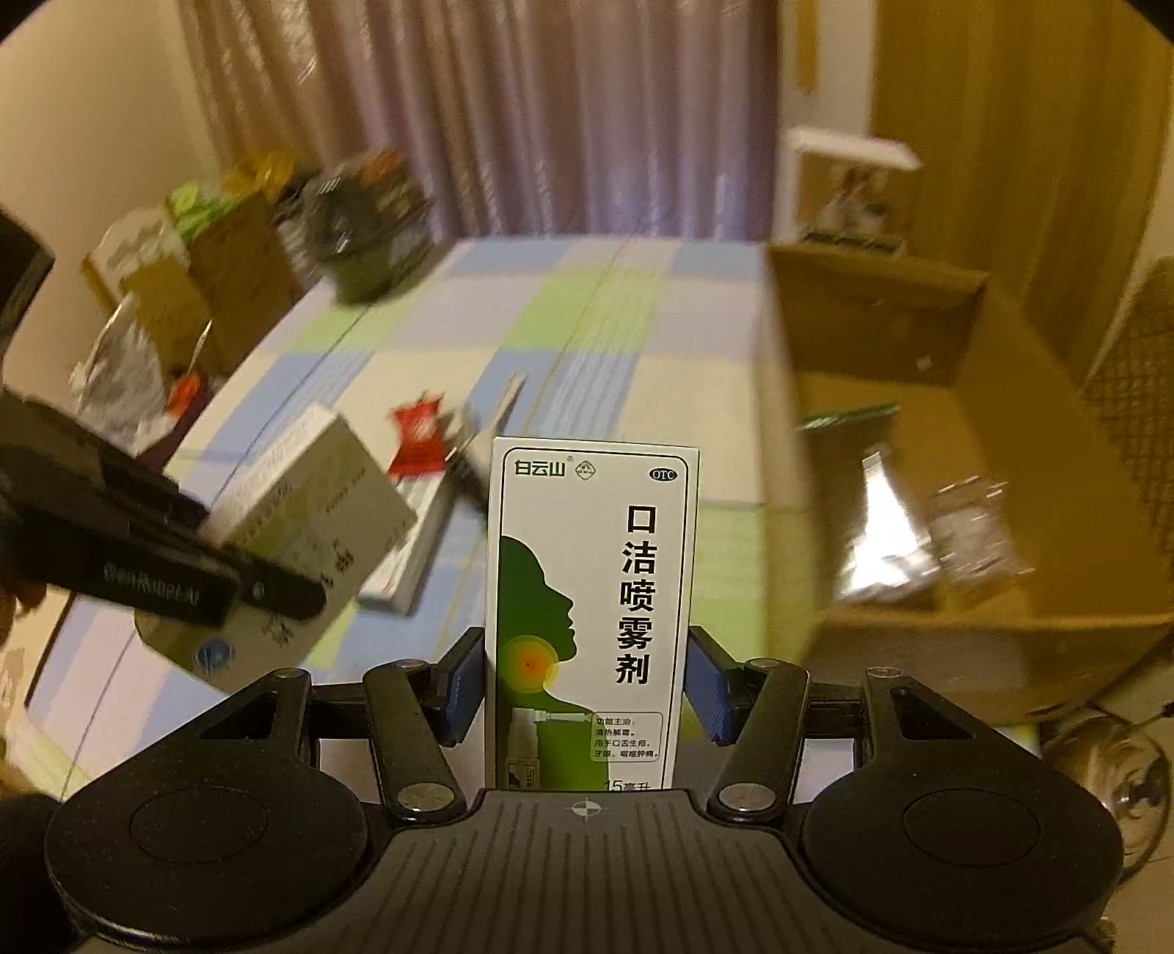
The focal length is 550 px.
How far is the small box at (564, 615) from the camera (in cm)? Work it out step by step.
Actual size ~ 4.8 cm
Edges: (487, 612), (687, 622)
Apparent size = sqrt((687 - 487)**2 + (622 - 612)**2) = 200 px
Depth = focal length * actual size / apparent size = 550 * 4.8 / 200 = 13.2 cm
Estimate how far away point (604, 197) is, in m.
1.419
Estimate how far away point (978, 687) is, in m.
0.207
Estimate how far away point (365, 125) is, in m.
1.236
